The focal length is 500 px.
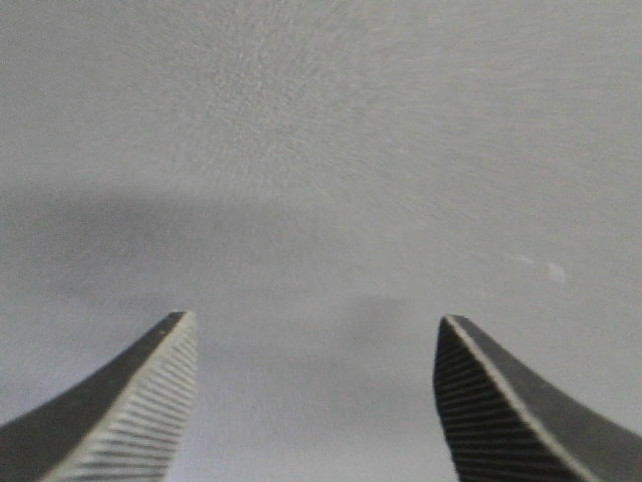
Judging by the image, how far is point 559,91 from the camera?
15.0cm

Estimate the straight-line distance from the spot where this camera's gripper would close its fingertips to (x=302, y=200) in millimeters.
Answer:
51

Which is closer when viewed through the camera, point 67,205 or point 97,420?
point 97,420

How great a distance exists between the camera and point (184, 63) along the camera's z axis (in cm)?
13.8

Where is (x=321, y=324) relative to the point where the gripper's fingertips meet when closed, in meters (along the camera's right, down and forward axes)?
(0.000, 0.003, 0.050)

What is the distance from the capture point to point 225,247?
0.157 meters

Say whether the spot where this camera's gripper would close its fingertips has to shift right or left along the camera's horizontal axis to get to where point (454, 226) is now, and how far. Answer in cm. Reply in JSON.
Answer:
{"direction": "right", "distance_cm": 4.3}

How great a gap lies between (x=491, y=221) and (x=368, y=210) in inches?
1.58

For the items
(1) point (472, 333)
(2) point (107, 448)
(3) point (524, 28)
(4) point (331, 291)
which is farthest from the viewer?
(4) point (331, 291)

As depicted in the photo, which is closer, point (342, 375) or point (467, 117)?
point (467, 117)

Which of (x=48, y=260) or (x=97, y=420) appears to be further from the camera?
(x=48, y=260)

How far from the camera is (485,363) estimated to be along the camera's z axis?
0.093 m

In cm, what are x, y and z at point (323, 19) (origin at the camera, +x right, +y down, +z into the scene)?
(0.1, -5.7, 13.7)

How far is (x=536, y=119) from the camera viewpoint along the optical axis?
152 millimetres

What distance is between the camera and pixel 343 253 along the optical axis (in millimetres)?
160

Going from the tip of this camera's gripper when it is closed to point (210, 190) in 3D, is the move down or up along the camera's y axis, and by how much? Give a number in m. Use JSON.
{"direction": "up", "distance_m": 0.041}

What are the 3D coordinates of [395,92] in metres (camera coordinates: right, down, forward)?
(0.022, -0.039, 0.145)

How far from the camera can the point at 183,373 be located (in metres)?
0.107

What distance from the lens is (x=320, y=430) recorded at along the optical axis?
0.625ft

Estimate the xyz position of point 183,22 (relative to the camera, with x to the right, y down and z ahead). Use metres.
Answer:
(-0.037, -0.054, 0.134)

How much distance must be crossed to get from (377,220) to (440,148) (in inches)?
1.15

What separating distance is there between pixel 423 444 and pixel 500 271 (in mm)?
76

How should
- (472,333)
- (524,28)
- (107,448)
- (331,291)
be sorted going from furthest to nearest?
(331,291)
(524,28)
(472,333)
(107,448)

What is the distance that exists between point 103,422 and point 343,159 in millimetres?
99

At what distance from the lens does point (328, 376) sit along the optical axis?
0.182 metres

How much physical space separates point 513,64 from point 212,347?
12.9 cm

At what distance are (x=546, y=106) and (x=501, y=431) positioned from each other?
0.104m
